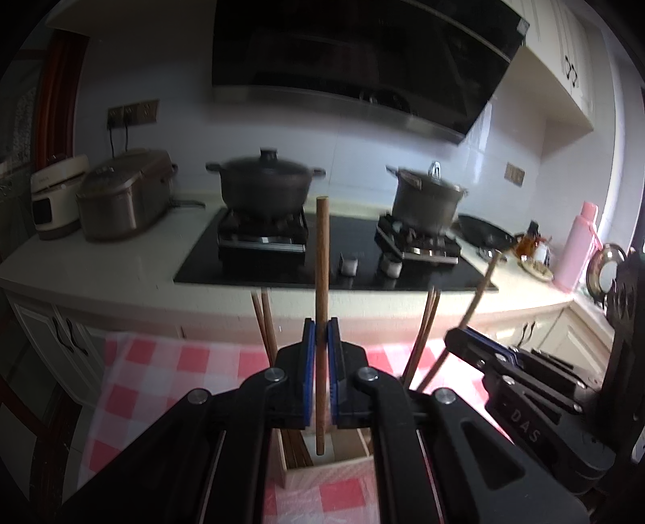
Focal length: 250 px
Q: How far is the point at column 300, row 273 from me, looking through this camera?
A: ~20.0 inches
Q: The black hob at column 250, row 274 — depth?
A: ~18.6 inches
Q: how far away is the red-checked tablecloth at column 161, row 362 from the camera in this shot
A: ~13.9 inches
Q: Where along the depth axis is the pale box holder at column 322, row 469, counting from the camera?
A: ~6.4 inches
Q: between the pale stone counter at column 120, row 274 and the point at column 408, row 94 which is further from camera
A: The point at column 408, row 94
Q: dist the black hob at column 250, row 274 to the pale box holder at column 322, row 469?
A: ~14.8 inches
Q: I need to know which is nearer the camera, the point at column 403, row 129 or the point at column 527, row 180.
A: The point at column 403, row 129
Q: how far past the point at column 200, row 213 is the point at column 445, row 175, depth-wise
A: ~8.2 inches
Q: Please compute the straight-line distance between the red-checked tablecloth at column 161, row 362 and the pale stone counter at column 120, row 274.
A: ~8.2 inches
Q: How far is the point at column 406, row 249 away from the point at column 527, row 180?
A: ~43.2 inches
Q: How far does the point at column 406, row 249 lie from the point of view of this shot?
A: ~25.3 inches
